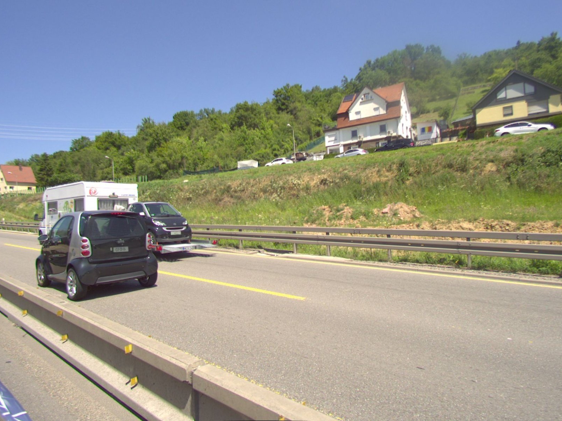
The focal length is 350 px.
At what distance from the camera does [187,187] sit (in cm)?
4544

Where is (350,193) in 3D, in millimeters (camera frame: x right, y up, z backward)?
(5901, 1421, -30138)

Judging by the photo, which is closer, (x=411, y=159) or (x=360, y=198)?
(x=360, y=198)

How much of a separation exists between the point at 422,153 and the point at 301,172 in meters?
12.3

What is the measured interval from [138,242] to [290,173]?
34903 millimetres

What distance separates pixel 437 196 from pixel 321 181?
471 inches

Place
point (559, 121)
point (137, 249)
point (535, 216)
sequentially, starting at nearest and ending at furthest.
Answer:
point (137, 249), point (535, 216), point (559, 121)

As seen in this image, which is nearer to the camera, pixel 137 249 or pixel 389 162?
pixel 137 249

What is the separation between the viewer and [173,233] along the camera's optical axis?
5813 mm

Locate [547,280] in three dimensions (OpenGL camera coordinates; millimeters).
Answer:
(5182, -1318, -7018)

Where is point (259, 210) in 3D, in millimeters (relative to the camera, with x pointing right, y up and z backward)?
(-2119, -3, -33443)

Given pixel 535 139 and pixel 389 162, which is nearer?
pixel 535 139

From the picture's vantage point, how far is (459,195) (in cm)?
2373

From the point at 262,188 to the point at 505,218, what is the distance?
25.9 m

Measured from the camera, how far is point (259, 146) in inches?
2820

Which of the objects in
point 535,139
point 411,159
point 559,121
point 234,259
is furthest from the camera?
point 559,121

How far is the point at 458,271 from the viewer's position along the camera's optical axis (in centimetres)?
832

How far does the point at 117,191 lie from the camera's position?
13.6 m

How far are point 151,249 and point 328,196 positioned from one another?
1040 inches

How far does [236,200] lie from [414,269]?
3014 cm

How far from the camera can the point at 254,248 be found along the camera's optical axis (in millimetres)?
13348

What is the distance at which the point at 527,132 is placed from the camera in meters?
33.1

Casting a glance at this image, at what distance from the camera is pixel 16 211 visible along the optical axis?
2413 inches
